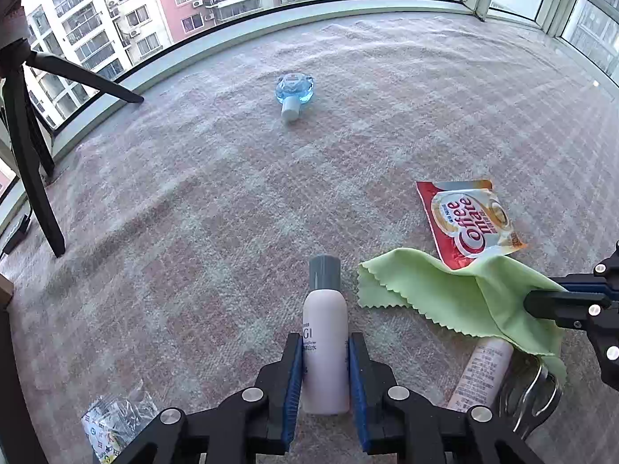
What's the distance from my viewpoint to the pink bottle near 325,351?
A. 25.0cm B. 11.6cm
B
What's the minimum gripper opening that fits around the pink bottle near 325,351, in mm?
21mm.
